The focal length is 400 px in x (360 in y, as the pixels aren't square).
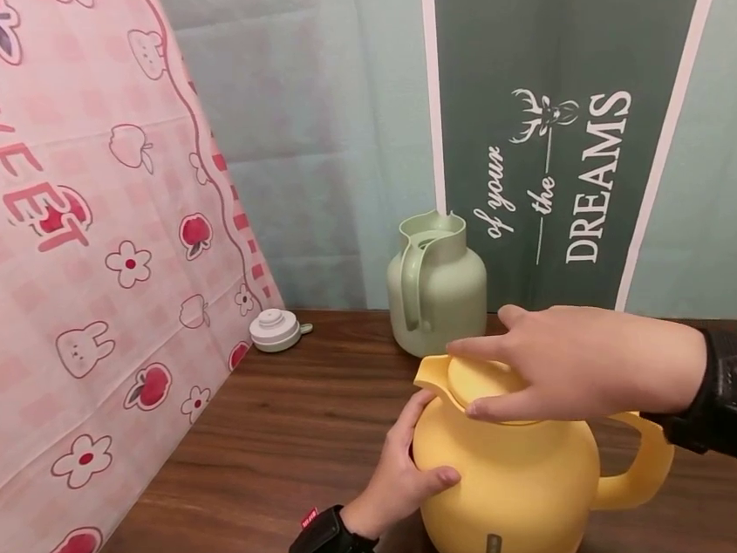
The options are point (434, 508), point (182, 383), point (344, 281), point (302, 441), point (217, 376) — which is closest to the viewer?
point (434, 508)

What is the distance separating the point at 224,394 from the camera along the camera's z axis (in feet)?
2.180

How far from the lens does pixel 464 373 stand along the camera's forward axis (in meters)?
0.300

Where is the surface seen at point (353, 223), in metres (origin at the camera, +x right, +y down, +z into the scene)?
(-0.025, -0.102, 0.705)

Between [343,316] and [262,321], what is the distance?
154 millimetres

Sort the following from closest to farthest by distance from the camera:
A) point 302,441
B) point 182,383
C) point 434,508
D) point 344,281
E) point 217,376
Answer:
point 434,508 < point 302,441 < point 182,383 < point 217,376 < point 344,281

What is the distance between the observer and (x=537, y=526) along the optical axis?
0.941 feet

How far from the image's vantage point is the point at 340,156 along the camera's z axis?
625mm

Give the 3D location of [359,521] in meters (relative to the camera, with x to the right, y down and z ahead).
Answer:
(-0.008, 0.231, 0.339)

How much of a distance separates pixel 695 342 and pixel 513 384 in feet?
0.395

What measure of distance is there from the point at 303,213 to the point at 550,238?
0.419 metres

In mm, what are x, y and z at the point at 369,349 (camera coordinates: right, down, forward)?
(3, 143, 704)

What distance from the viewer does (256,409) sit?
0.624 metres

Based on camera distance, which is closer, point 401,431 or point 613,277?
point 401,431

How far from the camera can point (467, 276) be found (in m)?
0.587

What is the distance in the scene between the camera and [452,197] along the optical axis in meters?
0.662

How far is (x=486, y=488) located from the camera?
284mm

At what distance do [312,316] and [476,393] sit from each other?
55.9 centimetres

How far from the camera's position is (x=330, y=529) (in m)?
0.334

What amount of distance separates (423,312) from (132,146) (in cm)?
44.4

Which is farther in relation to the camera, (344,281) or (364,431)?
(344,281)

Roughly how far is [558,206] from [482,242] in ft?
0.442

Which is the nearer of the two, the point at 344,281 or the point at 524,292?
the point at 524,292
